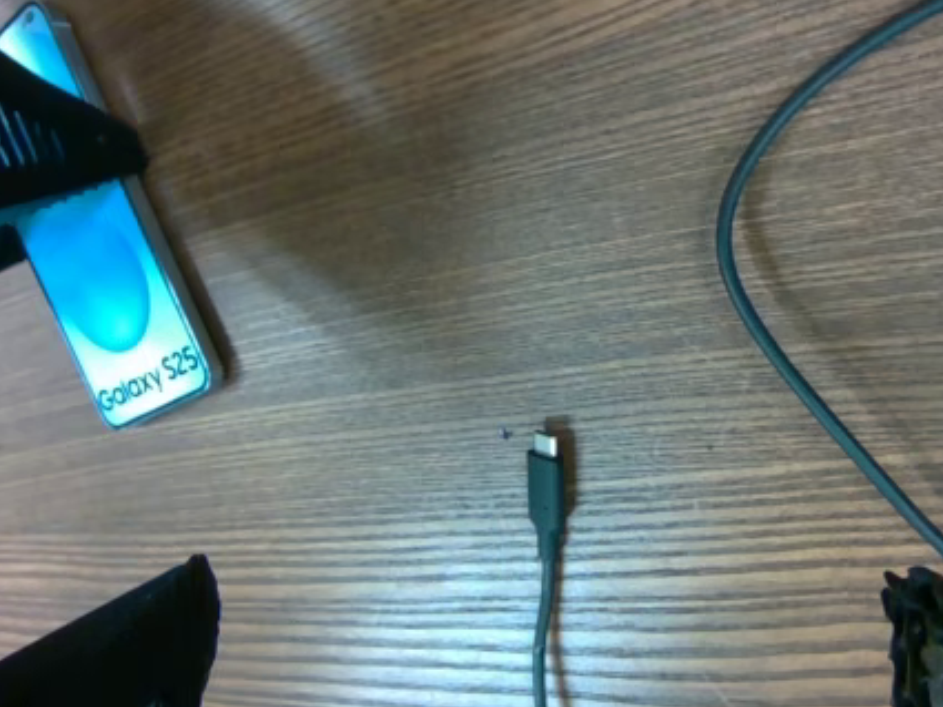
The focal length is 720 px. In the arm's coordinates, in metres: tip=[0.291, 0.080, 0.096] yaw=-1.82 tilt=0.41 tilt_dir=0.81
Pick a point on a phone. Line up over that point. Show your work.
Phone: at (92, 238)
Where the gripper would land: (702, 382)
Error right in the picture ≈ -0.219 m
Error up in the picture ≈ 0.031 m
Picture right, in the arm's axes = (cos(yaw), sin(yaw)) = (cos(-1.82), sin(-1.82)) = (-0.247, -0.969)
Picture up, in the arm's axes = (-sin(yaw), cos(yaw)) = (0.969, -0.247)
Move = error right × picture right + error up × picture up = -0.219 × (-0.247, -0.969) + 0.031 × (0.969, -0.247) = (0.084, 0.205) m
New position = tip + move = (0.291, 0.080) + (0.084, 0.205) = (0.375, 0.285) m
Distance to move = √(0.084² + 0.205²) = 0.222 m
Lined up before the move (within 0.02 m)? 0.222 ≥ 0.02, so no
